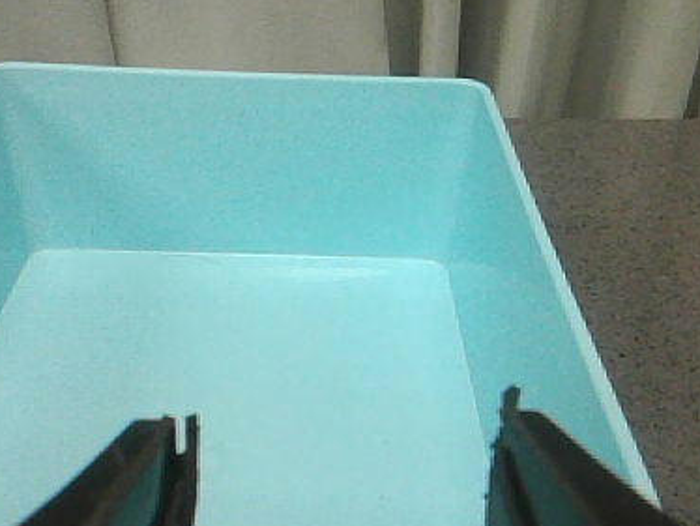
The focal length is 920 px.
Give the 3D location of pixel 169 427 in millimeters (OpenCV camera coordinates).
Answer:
(-22, 20, 110)

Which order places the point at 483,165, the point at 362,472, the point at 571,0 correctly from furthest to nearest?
the point at 571,0 > the point at 483,165 > the point at 362,472

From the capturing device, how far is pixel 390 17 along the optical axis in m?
0.626

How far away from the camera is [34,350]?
408mm

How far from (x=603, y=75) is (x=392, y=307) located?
1.077 ft

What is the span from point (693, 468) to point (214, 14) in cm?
40.4

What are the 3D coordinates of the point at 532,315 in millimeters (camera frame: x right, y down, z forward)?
(61, 18, 309)

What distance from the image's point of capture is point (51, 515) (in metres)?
0.088

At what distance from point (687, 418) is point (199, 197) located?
0.249 meters

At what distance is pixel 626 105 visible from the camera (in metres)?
0.675

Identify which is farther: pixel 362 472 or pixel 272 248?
pixel 272 248

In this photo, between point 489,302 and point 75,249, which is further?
point 75,249

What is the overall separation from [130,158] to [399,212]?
136 mm

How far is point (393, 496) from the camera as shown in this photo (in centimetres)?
34.6

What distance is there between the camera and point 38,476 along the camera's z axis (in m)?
0.347

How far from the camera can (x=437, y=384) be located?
40.0cm

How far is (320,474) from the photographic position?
1.164ft

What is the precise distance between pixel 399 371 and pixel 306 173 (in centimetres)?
11.2

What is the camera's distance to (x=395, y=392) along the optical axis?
1.295 ft

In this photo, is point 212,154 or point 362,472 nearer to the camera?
point 362,472

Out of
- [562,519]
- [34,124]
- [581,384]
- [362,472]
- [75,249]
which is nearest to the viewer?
[562,519]

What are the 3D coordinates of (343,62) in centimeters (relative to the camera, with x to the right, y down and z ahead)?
(-0.5, -13.6, 62.4)

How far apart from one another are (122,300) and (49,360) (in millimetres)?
52
